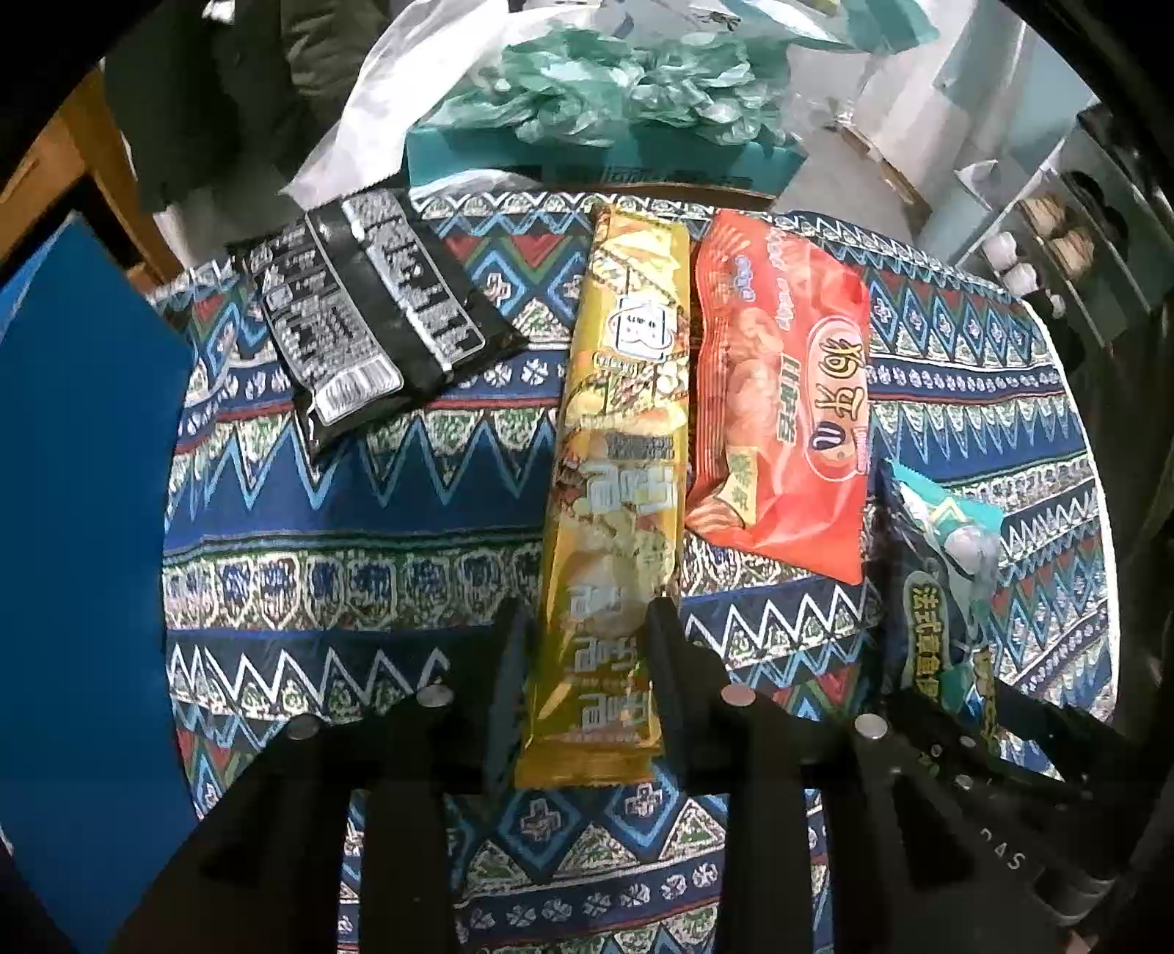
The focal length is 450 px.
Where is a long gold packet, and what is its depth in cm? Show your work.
Position in the image: (617, 492)
Endpoints: (551, 495), (682, 511)
Apparent size = sqrt((682 - 551)^2 + (511 - 495)^2) = 132 px
True size: about 3.9 cm
Depth = focal length * true size / apparent size = 450 * 3.9 / 132 = 13.3 cm
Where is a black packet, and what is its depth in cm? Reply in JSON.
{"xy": [376, 319], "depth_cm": 13.6}
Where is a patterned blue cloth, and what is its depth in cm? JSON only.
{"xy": [328, 588], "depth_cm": 12.7}
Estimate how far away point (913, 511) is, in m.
0.162
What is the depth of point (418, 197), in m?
0.256
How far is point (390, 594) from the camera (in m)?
0.134
